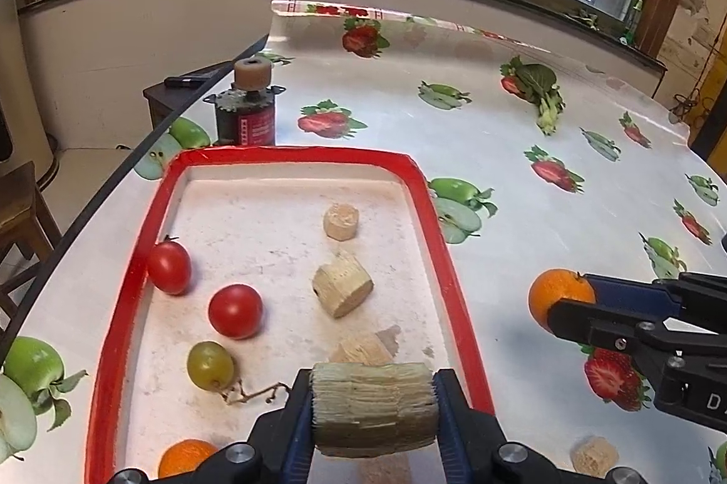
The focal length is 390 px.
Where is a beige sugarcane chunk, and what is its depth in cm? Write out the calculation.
Pixel: (340, 284)
Edge pixels: (319, 301), (363, 268)
Apparent size = √((363 - 319)² + (301 - 268)²) = 55 px
True size ≈ 3.2 cm
Distance from the camera = focal length · true size / apparent size = 390 · 3.2 / 55 = 22.7 cm
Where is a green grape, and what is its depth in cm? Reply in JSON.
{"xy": [208, 363], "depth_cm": 18.7}
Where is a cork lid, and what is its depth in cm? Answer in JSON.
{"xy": [253, 72], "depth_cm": 28.2}
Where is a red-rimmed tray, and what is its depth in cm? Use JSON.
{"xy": [246, 211], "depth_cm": 29.0}
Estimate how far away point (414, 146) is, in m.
0.392
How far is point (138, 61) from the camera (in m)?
1.195
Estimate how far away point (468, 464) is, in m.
0.076
